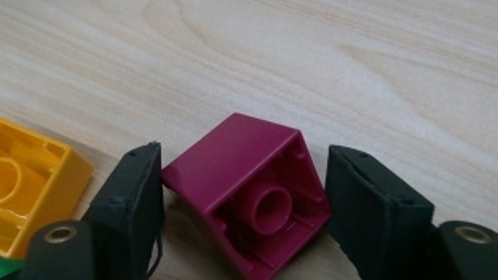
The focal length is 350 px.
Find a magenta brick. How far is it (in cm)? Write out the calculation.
Position in the image: (237, 154)
Endpoints: (209, 131), (305, 245)
Size in pixels = sqrt((305 - 209)**2 + (245 - 131)**2) = 149 px
Physical size ~ 3.9 cm
Depth = focal length * physical size / size in pixels = 350 * 3.9 / 149 = 9.2 cm
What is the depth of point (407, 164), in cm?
11.5
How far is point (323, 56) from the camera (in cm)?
13.0
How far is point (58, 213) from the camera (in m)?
0.101
